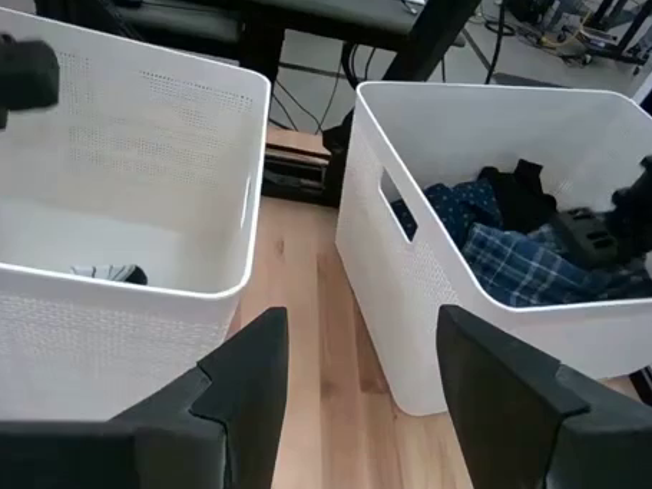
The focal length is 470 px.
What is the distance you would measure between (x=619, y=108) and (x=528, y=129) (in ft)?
0.404

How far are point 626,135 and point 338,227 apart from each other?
0.381 meters

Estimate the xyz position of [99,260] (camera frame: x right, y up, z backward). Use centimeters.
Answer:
(-24.7, -1.7, -49.8)

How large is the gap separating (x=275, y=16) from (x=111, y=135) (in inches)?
18.96

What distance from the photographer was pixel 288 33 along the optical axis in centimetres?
86.2

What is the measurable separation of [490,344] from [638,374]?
0.629 m

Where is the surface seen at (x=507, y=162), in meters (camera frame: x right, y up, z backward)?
(0.238, 0.107, -0.612)

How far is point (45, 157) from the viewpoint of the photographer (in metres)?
0.492

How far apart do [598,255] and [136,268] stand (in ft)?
1.445

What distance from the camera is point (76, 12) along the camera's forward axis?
45.5 cm

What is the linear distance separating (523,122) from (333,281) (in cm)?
30.7

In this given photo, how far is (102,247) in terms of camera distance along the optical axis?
0.509m

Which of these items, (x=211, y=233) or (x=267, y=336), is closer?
(x=267, y=336)

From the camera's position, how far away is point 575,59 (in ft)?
12.857

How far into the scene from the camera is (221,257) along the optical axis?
0.506 meters

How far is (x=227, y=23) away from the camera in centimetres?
86.3

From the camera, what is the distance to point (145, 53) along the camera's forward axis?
1.400 feet

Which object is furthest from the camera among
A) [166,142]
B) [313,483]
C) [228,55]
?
[228,55]

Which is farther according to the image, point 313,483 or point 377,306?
point 377,306

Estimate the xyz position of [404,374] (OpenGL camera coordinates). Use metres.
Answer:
(0.074, -0.122, -0.436)

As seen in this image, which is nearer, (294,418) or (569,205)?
(294,418)

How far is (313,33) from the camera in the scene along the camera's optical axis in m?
0.864

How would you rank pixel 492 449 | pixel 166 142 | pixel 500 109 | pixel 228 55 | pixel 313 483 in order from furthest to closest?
pixel 228 55 → pixel 500 109 → pixel 166 142 → pixel 313 483 → pixel 492 449
